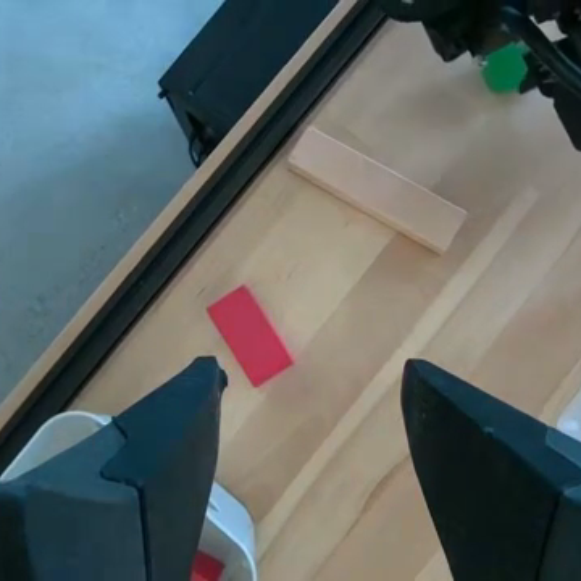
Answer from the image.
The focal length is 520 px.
Query: Please say whether the flat red block at 250,336 appears left or right of the light-wood bar in the photo.
Result: left
Query: Assuming the light-wood bar stays put, should the flat red block at 250,336 be carried down or up in the picture to reach it?
Result: up
